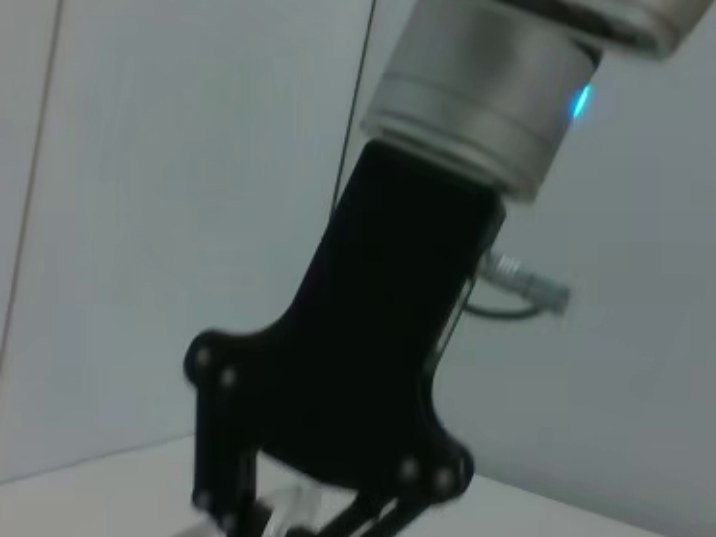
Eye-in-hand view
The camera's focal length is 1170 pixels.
Q1. the depth at point column 287, row 291 (centimetres)? Round it. Use a full sentence.
A1. The distance from the camera to point column 287, row 291 is 99 cm.

Q2. Is the gap between the camera and point column 422, row 343 smaller than 10 cm?
A2. No

Q3. Of point column 333, row 178 and point column 399, row 341, which sits deeper in the scene? Use a full sentence.
A3. Of point column 333, row 178 and point column 399, row 341, the camera is farther from point column 333, row 178.

Q4. Identify whichever of point column 178, row 154 and point column 459, row 220 lies farther from the camera. Use a full sentence.
A4. Of point column 178, row 154 and point column 459, row 220, the more remote from the camera is point column 178, row 154.

Q5. What is the depth value of point column 127, row 201 (centimetres)? Round it. Use a full sentence.
A5. The camera sees point column 127, row 201 at a depth of 75 cm.

Q6. Point column 287, row 291 is how far from point column 399, row 341 (centimetres)? Round it. Use a full sentence.
A6. In the real scene, point column 399, row 341 and point column 287, row 291 are separated by 67 cm, point to point.

